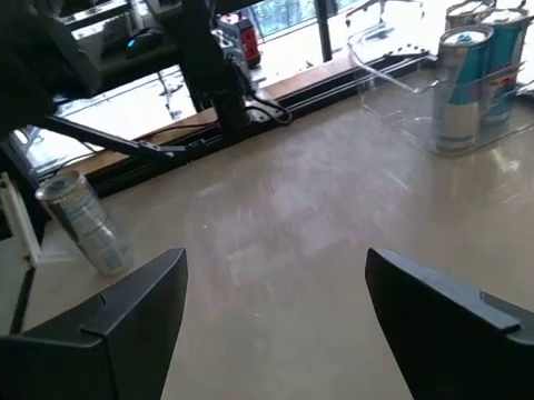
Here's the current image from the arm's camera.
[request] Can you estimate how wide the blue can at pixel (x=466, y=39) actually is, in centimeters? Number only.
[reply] 4.9
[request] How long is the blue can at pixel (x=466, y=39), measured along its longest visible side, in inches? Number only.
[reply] 5.8
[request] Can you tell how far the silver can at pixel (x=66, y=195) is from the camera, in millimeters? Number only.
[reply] 384
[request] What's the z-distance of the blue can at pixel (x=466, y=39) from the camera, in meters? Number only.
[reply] 0.390
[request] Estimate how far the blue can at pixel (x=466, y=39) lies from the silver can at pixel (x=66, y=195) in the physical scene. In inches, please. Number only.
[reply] 18.3
